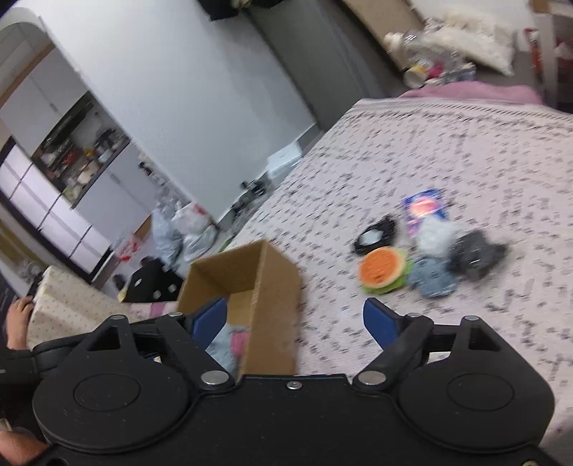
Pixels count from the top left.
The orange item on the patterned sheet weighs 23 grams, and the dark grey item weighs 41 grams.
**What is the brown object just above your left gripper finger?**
An open cardboard box

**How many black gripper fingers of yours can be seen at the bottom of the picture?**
There are two gripper fingers.

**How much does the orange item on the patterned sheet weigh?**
The orange item weighs 23 grams.

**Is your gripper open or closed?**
It is open

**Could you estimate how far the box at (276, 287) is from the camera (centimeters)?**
around 31.0cm

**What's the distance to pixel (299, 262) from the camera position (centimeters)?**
around 41.1cm

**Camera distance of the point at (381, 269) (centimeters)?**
around 29.2cm

